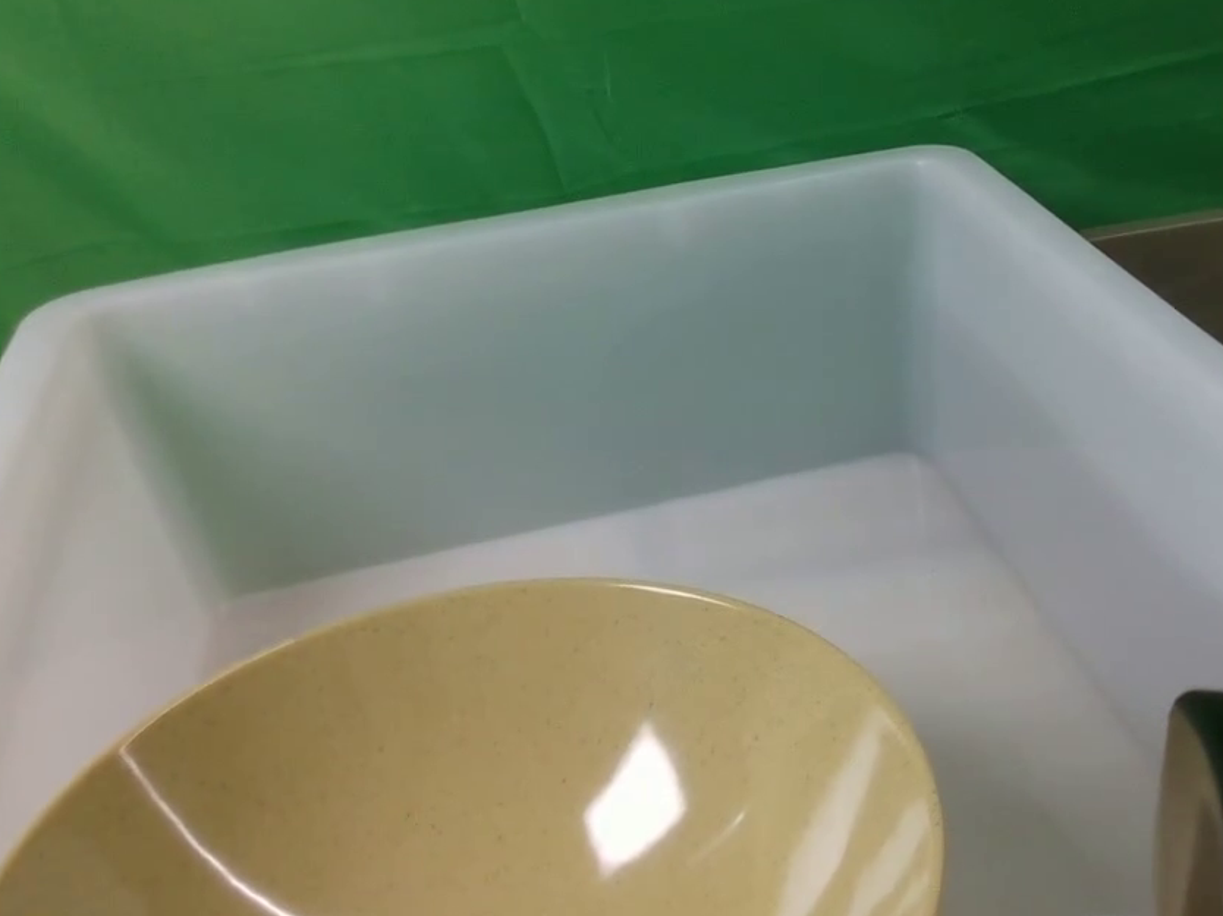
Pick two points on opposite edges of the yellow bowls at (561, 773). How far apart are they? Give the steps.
True size: about 22.0 cm
Edges: (84, 773), (930, 773)
Size in the image = 930 - 84 = 846 px
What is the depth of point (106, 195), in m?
0.584
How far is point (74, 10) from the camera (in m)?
0.547
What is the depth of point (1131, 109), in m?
0.634
